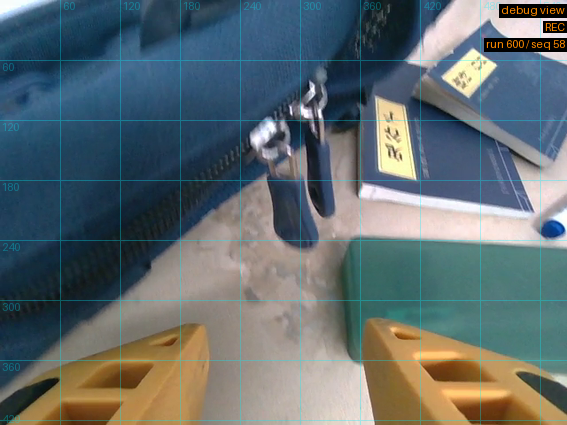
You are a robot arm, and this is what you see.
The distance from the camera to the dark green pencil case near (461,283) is 0.195 meters.
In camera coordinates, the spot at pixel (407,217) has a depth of 0.251 meters.
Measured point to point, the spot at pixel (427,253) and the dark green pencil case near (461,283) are 0.024 meters apart.
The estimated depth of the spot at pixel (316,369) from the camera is 0.184 meters.
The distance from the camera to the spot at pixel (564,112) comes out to 0.321 meters.
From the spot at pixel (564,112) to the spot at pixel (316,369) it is 0.334 meters.
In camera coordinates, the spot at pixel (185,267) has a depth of 0.219 meters.
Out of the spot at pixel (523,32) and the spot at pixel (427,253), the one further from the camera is the spot at pixel (523,32).
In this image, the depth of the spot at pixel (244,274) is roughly 0.217 meters.
